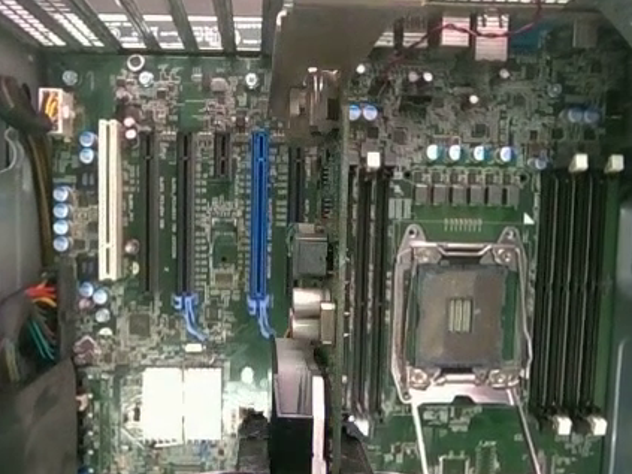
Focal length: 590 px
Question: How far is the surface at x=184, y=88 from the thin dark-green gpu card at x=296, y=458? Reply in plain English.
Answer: The direct distance between the surface at x=184, y=88 and the thin dark-green gpu card at x=296, y=458 works out to 9.7 inches.

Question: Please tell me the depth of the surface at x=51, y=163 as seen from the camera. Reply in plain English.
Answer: The depth of the surface at x=51, y=163 is 12.4 inches.

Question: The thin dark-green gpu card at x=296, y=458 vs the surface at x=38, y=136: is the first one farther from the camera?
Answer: No.

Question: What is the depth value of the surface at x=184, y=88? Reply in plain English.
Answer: From the viewpoint of this photo, the surface at x=184, y=88 is 12.7 inches away.

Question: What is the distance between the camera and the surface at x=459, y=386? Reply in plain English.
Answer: The surface at x=459, y=386 has a depth from the camera of 13.3 inches.

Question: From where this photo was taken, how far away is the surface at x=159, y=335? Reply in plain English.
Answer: From the viewpoint of this photo, the surface at x=159, y=335 is 12.8 inches away.

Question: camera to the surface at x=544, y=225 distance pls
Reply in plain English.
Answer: The camera sees the surface at x=544, y=225 at a depth of 13.5 inches.

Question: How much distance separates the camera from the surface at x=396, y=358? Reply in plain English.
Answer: In this image, the depth of the surface at x=396, y=358 is roughly 13.4 inches.

